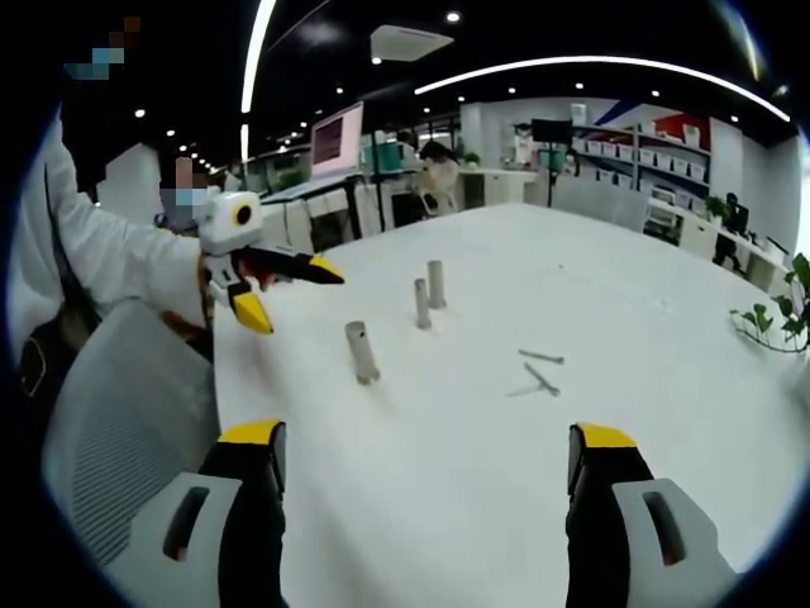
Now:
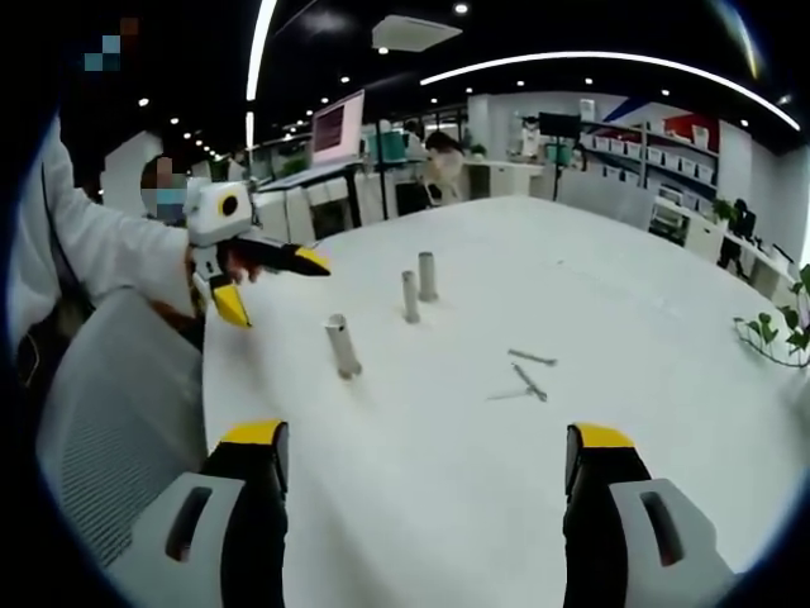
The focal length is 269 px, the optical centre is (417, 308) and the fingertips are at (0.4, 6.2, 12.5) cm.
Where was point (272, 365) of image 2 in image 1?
[288, 373]
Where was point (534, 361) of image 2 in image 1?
[543, 360]
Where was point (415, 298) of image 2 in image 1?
[426, 305]
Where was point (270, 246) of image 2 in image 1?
[283, 255]
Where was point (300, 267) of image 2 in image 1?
[313, 276]
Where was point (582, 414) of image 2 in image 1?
[589, 413]
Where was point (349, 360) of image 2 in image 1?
[368, 366]
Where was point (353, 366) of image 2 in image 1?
[372, 372]
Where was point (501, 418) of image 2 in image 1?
[516, 413]
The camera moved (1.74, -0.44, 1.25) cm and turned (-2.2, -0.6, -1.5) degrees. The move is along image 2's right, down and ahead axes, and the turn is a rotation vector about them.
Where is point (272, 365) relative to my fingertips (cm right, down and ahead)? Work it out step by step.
Match in image 1: (288, 373)
Lens distortion: too large to triangulate
Estimated depth ≈ 26.8 cm
Right of the camera ≈ -16.4 cm
Down from the camera ≈ 6.4 cm
From the fingertips = (right, down, depth) − fingertips = (-16.4, 6.4, 26.8) − (0.4, 6.2, 12.5) = (-16.8, 0.2, 14.3) cm
Between the fingers? no
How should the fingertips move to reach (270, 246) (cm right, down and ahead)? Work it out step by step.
Match in image 1: (283, 255)
Lens distortion: too large to triangulate
Estimated depth ≈ 26.4 cm
Right of the camera ≈ -16.5 cm
Down from the camera ≈ -7.0 cm
From the fingertips = (right, down, depth) − fingertips = (-16.5, -7.0, 26.4) − (0.4, 6.2, 12.5) = (-16.9, -13.2, 13.9) cm
Between the fingers? no
